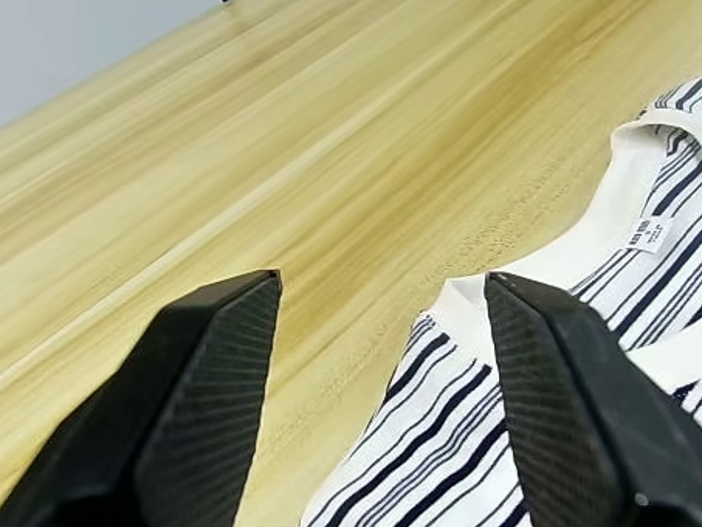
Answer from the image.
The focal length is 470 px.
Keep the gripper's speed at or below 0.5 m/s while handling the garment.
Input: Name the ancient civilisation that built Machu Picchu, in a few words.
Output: The Inca
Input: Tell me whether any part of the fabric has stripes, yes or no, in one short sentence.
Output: Yes, the fabric has stripes.
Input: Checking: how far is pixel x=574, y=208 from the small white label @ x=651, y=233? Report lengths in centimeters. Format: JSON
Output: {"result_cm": 3.8}
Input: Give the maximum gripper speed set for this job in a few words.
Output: 0.5 m/s
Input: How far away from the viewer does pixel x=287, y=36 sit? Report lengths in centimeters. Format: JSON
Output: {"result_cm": 54.4}
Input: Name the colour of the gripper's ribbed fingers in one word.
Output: Black
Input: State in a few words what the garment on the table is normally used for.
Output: Wearing as clothing
